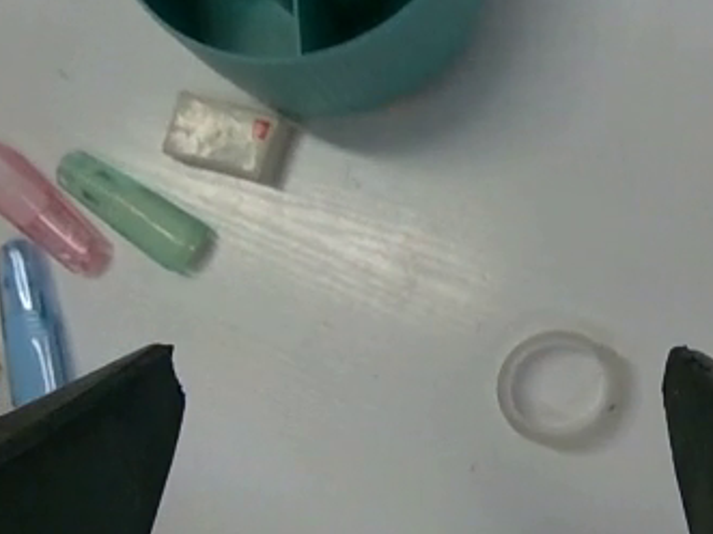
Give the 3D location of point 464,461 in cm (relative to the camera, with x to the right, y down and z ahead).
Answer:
(4.8, 8.7, 37.4)

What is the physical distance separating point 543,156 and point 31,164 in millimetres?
253

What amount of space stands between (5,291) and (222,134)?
13.1 cm

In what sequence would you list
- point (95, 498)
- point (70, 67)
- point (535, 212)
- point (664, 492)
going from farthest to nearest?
point (70, 67) > point (535, 212) > point (664, 492) > point (95, 498)

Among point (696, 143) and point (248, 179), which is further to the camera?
point (248, 179)

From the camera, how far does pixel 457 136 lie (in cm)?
39.3

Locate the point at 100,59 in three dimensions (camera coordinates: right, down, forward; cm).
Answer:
(-12.8, -10.5, 44.1)

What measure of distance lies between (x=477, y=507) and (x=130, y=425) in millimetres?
267

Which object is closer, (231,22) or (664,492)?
(664,492)

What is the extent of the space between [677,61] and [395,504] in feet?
0.78

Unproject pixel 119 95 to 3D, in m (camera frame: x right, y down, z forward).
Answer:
(-0.117, -0.086, 0.436)

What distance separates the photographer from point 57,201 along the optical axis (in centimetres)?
42.7

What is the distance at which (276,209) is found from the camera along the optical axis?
40.9cm

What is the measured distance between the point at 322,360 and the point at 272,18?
0.522ft

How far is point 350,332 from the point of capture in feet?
1.29

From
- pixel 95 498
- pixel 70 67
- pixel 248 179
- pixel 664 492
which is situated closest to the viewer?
pixel 95 498

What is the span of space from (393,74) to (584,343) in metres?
0.14

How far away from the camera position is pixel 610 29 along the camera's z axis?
1.252 ft

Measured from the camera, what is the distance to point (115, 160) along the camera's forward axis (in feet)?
1.42

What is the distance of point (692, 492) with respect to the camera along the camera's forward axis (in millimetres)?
127

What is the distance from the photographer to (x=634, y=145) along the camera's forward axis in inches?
14.67

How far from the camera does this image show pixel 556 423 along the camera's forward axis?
364 mm
